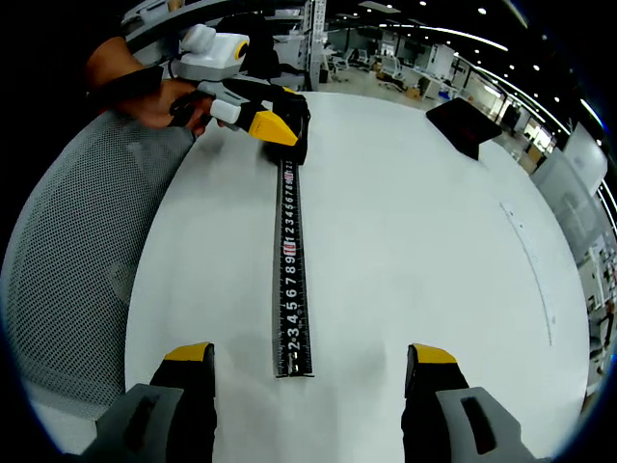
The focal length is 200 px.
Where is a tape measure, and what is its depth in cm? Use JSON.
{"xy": [292, 340], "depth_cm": 12.9}
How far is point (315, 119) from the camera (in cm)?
33.2
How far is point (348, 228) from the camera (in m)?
0.20
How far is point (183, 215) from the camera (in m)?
0.20
